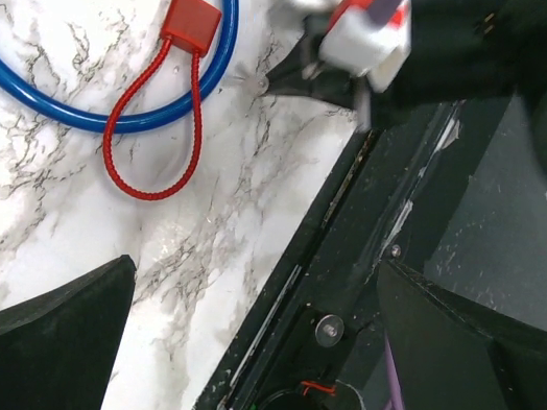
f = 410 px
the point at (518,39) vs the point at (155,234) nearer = point at (518,39)
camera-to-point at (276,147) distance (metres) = 0.331
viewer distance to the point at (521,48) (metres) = 0.172
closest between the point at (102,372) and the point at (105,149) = point at (102,372)
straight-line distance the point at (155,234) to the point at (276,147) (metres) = 0.116
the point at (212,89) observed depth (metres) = 0.297
